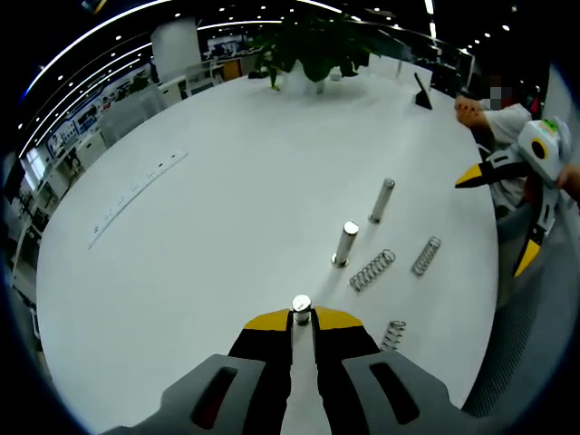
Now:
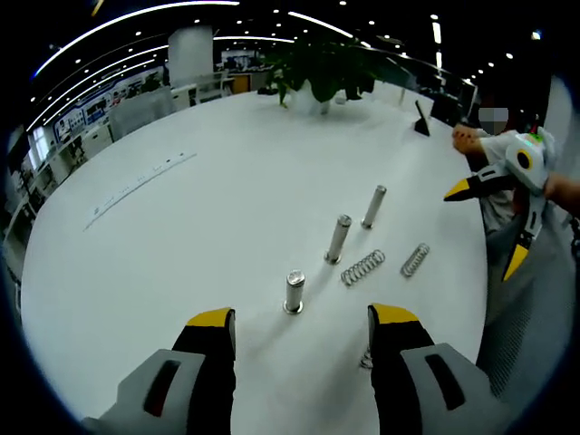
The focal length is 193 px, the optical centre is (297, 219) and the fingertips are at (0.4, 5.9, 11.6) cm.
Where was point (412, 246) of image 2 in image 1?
[423, 240]
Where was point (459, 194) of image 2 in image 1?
[471, 181]
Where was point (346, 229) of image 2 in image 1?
[353, 237]
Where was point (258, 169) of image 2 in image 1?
[255, 163]
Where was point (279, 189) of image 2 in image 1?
[278, 185]
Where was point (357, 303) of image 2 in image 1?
[368, 308]
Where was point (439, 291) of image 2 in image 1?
[451, 288]
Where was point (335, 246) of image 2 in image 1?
[343, 251]
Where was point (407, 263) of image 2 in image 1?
[418, 260]
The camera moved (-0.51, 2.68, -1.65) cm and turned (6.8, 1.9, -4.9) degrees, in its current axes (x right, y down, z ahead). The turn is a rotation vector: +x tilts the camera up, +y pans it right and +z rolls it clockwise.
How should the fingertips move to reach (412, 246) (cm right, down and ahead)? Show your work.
In image 1: (423, 240)
Lens distortion: significant, but it mostly cancels in the depth
Corrected for the turn = (423, 240) rotated by (-6.8, -1.9, 4.9) degrees = (414, 273)
Disparity in y = 273 - 246 = 27 px
Pixels from centre = 273 - 219 = 54 px
Depth = (focal length * move down - pixels from centre * move ahead) / disparity = (193 * 2.68 - 54 * (-1.65)) / 27 = (517.24 - (-89.1)) / 27 = 606.34 / 27 = 22.5 cm
Right of the camera ~ 15.5 cm
Down from the camera ~ 3.6 cm
From the fingertips = (right, down, depth) - fingertips = (15.5, 3.6, 22.5) - (0.4, 5.9, 11.6) = (15.1, -2.3, 10.9) cm
Would the fingertips close on that exact spot? no
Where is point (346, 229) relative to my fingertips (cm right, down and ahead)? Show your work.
In image 1: (353, 237)
Lens distortion: small
Corrected for the turn = (353, 237) rotated by (-6.8, -1.9, 4.9) degrees = (344, 265)
Disparity in y = 265 - 229 = 36 px
Pixels from centre = 265 - 219 = 46 px
Depth = (focal length * move down - pixels from centre * move ahead) / disparity = (193 * 2.68 - 46 * (-1.65)) / 36 = (517.24 - (-75.9)) / 36 = 593.14 / 36 = 16.5 cm
Right of the camera = (x - centre x) * depth / focal length = (346 - 297) * 16.5 / 193 = 4.2 cm
Down from the camera = (y - centre y) * depth / focal length = (229 - 219) * 16.5 / 193 = 0.9 cm
From the fingertips = (right, down, depth) - fingertips = (4.2, 0.9, 16.5) - (0.4, 5.9, 11.6) = (3.8, -5.0, 4.9) cm
Would the fingertips close on that exact spot? no
